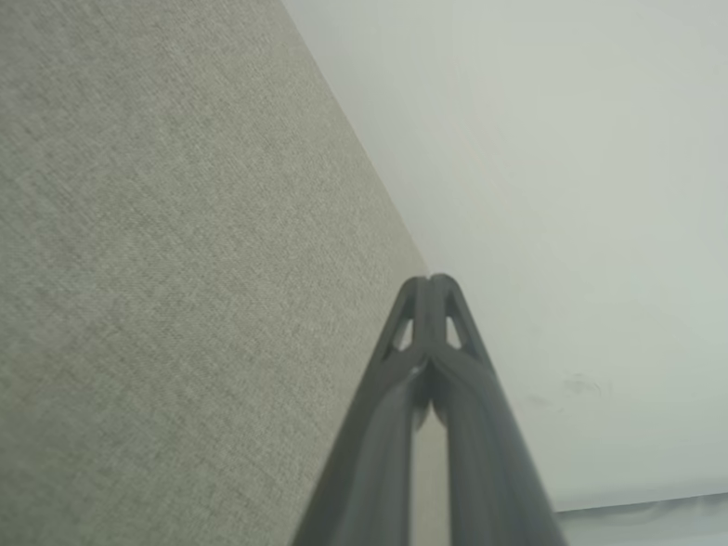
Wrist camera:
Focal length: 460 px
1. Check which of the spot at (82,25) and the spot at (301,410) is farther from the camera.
The spot at (301,410)
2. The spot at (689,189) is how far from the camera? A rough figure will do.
563 millimeters
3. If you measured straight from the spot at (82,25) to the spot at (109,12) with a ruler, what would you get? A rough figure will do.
18 millimeters
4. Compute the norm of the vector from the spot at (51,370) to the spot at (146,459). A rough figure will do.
42 millimeters
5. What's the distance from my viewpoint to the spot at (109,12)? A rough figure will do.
199 millimeters
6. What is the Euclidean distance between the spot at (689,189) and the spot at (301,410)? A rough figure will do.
613 millimeters
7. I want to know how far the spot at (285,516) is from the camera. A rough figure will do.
211 millimeters
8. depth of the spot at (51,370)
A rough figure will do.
151 millimeters
